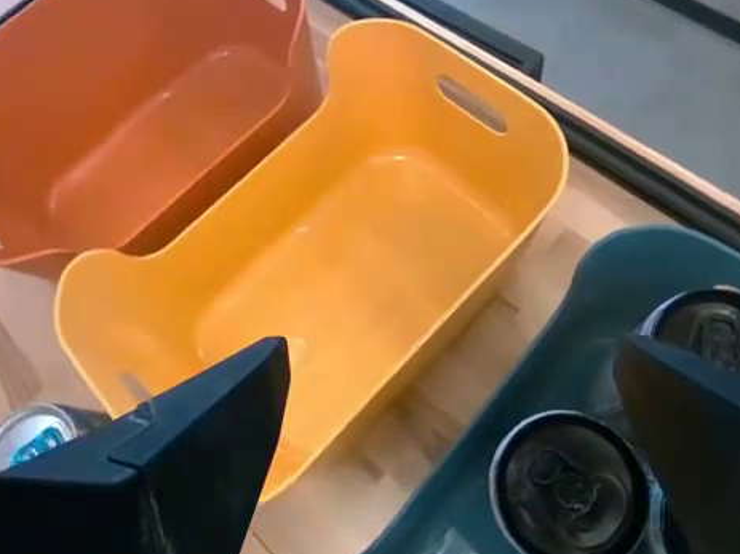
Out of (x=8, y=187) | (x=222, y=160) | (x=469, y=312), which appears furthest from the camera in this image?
(x=8, y=187)

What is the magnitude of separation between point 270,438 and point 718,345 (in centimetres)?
17.5

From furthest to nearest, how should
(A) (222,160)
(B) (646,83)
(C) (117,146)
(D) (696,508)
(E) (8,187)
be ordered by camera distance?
(B) (646,83), (C) (117,146), (E) (8,187), (A) (222,160), (D) (696,508)

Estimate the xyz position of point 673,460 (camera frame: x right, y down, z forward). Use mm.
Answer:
(52, 31, 84)

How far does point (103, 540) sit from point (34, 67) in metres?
0.467

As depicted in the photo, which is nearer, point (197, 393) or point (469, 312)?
point (197, 393)

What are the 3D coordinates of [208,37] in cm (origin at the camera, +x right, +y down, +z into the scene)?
(-14.5, -21.8, 48.3)

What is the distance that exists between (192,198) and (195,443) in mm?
315

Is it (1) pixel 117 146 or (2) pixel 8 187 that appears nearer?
(2) pixel 8 187

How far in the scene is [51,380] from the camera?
0.420 m

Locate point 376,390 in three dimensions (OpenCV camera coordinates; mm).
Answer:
(4, 53, 244)

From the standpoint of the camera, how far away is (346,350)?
0.374m

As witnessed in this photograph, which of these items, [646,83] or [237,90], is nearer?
[237,90]

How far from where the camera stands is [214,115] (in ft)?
1.565

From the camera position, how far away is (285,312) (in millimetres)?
394

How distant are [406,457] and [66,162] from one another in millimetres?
383

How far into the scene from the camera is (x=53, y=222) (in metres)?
0.461

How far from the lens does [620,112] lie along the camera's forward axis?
132.2 centimetres

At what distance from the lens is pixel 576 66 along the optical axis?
1.403 meters

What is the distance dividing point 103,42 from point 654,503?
491mm

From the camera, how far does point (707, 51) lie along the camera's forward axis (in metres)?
1.336

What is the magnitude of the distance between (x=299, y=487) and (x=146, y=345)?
0.447 ft

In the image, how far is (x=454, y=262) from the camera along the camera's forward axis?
0.379 m
